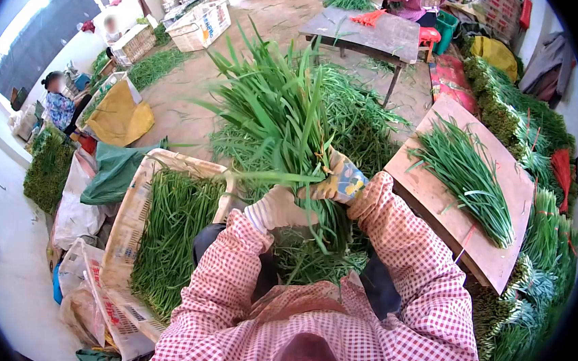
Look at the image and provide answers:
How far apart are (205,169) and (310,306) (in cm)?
54.5

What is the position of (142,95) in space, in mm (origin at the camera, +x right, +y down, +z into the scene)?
(-1440, -829, 1555)

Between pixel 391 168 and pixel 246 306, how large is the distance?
483 millimetres

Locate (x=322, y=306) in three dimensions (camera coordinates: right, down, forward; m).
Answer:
(0.067, 0.245, 0.347)

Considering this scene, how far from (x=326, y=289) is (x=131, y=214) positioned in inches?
31.18

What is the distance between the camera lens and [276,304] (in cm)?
37.9

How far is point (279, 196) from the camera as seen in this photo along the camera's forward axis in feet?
1.09

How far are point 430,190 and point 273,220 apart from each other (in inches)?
17.39

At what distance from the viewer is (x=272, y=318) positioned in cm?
34.1

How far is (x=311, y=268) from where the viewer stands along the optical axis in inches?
28.72

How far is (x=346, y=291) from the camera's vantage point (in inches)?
17.92

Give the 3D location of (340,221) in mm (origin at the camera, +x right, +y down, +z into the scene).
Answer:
(95, 76, 372)

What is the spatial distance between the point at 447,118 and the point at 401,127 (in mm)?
481

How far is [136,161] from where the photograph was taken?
3.472ft

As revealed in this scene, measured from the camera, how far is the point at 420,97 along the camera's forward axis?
3.537ft

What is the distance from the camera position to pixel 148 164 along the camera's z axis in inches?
29.01

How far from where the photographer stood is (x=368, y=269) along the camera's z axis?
0.46 metres

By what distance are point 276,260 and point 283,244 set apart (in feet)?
0.25
